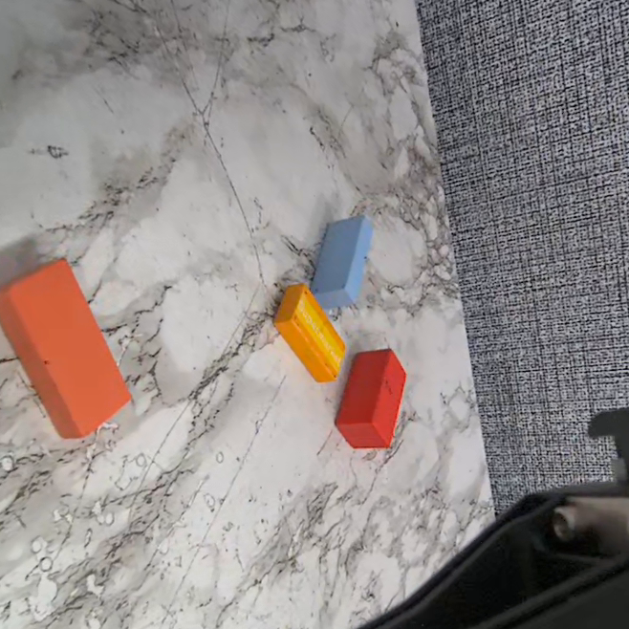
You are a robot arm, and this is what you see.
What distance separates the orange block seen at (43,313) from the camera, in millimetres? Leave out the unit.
238

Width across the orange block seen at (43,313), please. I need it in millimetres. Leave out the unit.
31

